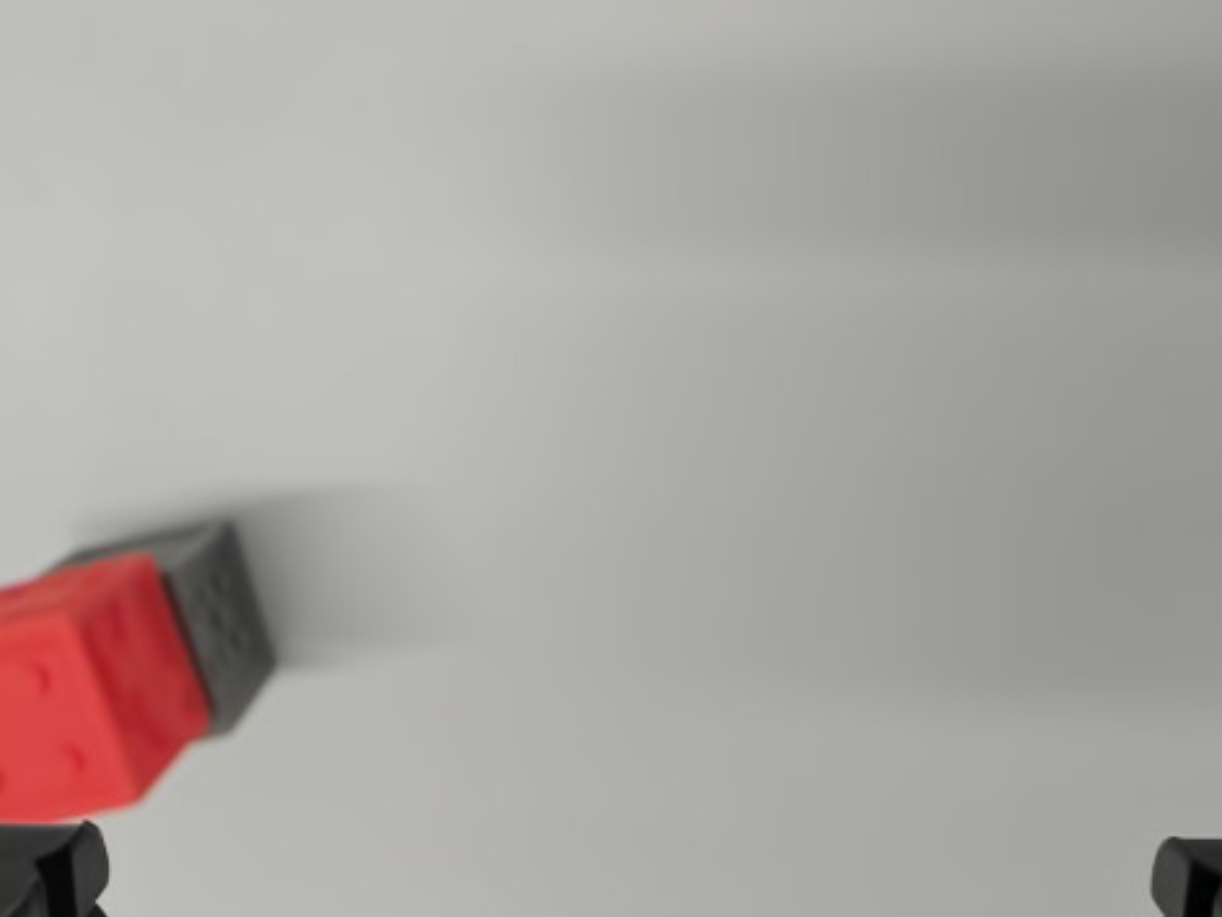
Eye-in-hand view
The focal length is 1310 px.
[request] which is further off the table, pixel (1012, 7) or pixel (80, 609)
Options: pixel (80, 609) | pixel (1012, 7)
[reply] pixel (80, 609)
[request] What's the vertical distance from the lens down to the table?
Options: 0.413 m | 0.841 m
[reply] 0.413 m
